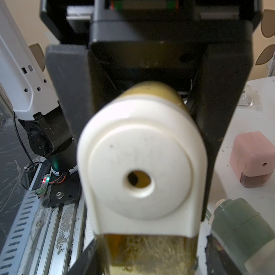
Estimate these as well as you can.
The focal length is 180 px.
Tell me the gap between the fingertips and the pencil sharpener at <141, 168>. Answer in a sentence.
The separation between the fingertips and the pencil sharpener at <141, 168> measures 6.0 cm.
